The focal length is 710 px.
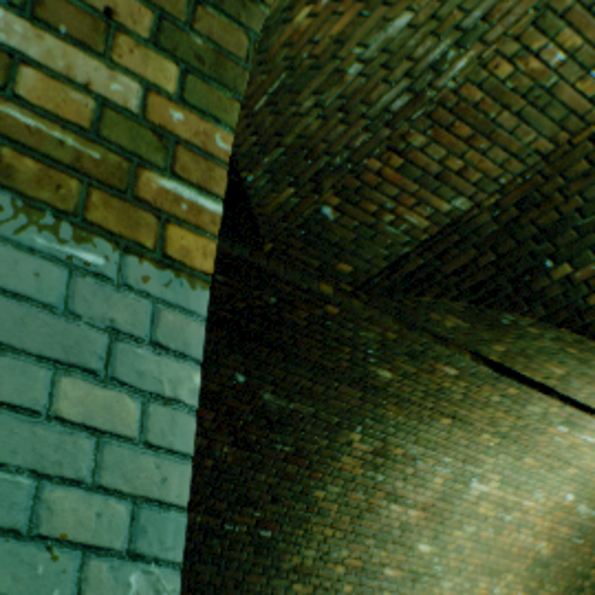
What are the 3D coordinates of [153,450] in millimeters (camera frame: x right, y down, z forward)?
(-235, 249, 1102)

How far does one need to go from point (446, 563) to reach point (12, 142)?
8.32m

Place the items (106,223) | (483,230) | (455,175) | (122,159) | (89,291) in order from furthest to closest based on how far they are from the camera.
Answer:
(483,230) > (455,175) > (122,159) > (106,223) > (89,291)

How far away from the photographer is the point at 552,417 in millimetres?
7227

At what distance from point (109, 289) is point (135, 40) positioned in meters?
0.56

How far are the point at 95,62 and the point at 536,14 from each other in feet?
9.95

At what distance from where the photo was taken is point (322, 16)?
3210mm

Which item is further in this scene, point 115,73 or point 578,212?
point 578,212

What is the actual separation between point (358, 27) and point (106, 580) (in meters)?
3.03

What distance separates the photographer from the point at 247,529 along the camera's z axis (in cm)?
685

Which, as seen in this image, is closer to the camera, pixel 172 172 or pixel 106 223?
pixel 106 223

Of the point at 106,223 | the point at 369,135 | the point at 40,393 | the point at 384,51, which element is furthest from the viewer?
the point at 369,135

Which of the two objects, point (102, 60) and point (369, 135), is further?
point (369, 135)

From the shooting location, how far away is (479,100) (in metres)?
4.28

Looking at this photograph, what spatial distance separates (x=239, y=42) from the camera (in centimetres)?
168

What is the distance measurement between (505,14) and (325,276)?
2137 millimetres

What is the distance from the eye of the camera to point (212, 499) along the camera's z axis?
6.63 m

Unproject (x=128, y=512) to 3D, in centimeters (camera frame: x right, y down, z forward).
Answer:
(-26, 33, 102)

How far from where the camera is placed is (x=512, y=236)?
16.6 ft

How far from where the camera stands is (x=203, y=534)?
6.56 meters

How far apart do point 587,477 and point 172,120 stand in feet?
28.0

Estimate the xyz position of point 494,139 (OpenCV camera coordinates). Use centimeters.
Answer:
(109, -84, 451)

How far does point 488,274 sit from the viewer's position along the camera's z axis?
5284 mm
